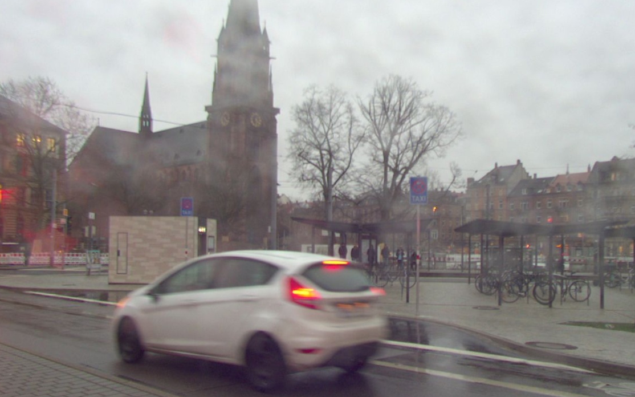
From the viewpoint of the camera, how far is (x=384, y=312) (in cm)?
575

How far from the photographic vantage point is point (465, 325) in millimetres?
11362

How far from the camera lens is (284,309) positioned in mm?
5611

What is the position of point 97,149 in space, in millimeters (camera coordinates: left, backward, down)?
(25578, -68194, -5441)

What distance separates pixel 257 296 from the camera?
591 centimetres

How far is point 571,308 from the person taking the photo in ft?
54.5

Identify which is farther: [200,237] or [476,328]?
[200,237]

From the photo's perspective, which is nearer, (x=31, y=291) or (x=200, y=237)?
(x=31, y=291)

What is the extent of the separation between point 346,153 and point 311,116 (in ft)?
19.9

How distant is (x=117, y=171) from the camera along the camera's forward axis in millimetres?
75186

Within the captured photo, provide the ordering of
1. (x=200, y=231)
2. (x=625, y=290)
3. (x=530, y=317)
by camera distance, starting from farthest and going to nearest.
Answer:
(x=625, y=290), (x=200, y=231), (x=530, y=317)

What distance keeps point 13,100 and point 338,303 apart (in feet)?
246

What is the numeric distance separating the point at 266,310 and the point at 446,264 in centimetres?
4392

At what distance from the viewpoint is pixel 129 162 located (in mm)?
78709

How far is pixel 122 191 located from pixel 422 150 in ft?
133

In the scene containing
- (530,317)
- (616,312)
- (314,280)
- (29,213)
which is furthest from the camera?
(29,213)

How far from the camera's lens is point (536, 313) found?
15.4 metres

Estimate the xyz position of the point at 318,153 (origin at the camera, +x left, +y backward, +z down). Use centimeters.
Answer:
(-25, -6633, -499)

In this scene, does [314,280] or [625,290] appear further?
[625,290]

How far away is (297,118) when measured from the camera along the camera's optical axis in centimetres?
6610

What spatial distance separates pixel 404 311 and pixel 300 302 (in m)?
1.23

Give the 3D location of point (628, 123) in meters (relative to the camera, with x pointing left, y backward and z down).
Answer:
(-6.91, -12.39, -1.62)

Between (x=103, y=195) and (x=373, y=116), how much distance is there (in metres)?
34.4
